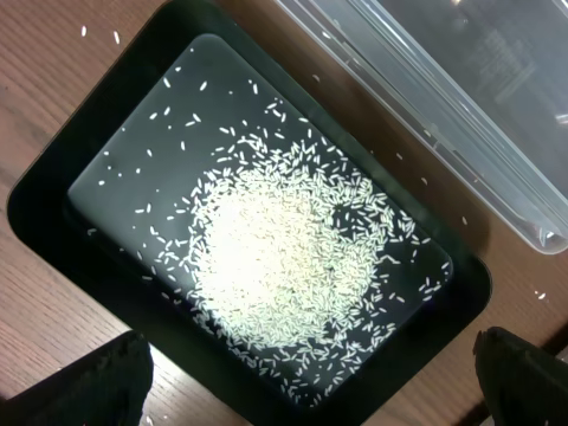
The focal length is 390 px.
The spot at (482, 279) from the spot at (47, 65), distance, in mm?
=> approx. 326 millimetres
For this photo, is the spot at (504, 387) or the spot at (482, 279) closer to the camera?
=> the spot at (504, 387)
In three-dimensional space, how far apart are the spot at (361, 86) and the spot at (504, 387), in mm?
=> approx. 218 millimetres
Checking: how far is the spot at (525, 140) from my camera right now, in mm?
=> approx. 257 millimetres
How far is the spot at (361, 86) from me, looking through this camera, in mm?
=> approx. 259 millimetres
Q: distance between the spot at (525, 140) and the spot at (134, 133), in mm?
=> approx. 272 millimetres
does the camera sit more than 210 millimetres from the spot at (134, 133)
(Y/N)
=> Y
